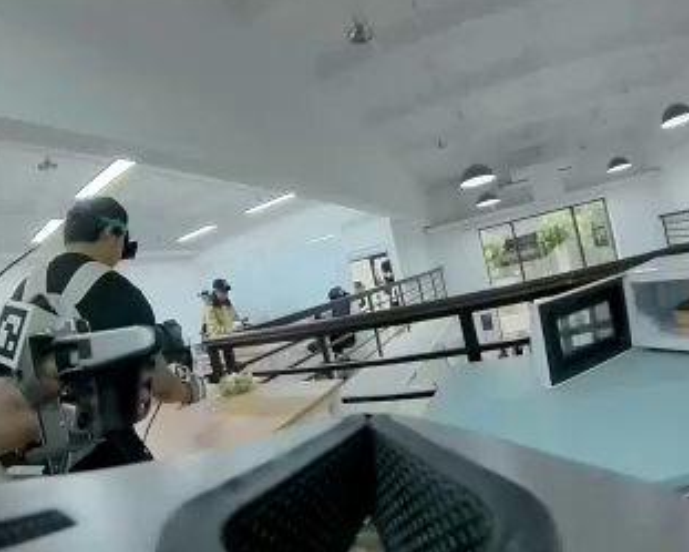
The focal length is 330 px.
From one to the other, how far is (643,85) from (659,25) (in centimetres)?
183.4

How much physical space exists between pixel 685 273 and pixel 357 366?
1.357 metres

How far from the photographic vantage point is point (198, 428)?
1.240 metres

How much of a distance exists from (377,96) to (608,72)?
382.3 cm

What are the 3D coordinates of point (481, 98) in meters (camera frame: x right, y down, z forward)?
(2.136, -2.777, 4.546)

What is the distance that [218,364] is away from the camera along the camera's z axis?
78.64 inches

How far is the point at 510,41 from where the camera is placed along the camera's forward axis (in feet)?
10.682

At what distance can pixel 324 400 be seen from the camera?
1385 millimetres

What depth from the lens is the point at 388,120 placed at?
4892 millimetres

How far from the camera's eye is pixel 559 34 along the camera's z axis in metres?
3.101

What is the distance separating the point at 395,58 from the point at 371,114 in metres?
1.265

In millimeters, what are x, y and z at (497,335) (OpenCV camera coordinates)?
(4029, 1656, 8357)

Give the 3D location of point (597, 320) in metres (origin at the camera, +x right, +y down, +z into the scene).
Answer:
(0.742, 0.147, 0.837)

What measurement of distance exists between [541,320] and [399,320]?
725 mm

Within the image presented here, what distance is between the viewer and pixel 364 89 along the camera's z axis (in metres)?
4.058

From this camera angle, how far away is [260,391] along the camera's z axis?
1589 millimetres

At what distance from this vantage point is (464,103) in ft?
15.155

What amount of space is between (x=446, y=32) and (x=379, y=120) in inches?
75.60
